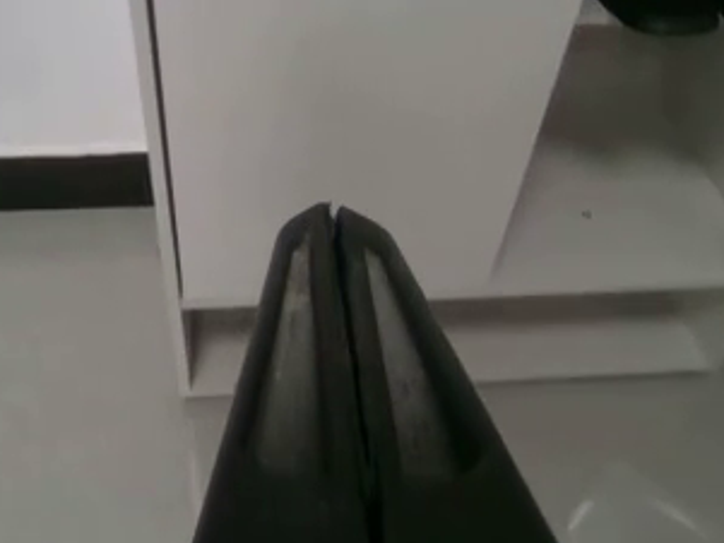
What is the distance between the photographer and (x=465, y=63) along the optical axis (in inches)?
18.38

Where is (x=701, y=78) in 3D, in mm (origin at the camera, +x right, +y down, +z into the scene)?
(309, -179, 763)

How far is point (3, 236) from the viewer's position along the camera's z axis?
0.791m

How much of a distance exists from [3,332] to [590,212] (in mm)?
547

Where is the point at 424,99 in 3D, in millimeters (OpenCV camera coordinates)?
(36, -103, 480)

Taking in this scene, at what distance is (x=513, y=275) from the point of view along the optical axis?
0.660 metres

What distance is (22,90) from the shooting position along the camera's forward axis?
722 mm

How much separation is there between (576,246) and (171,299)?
34.1 centimetres

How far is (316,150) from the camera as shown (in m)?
0.492

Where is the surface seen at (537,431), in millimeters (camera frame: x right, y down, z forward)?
(153, 141, 721)

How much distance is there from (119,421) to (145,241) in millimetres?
210

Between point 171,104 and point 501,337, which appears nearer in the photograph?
point 171,104

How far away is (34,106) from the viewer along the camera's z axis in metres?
0.738

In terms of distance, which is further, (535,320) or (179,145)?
(535,320)

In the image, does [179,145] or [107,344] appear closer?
[179,145]

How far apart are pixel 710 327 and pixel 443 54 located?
0.445 meters

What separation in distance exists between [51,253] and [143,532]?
317 millimetres

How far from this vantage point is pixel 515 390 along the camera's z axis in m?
0.747

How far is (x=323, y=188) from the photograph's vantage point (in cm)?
51.7

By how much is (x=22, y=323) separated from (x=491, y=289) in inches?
17.15

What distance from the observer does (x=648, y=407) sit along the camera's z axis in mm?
752
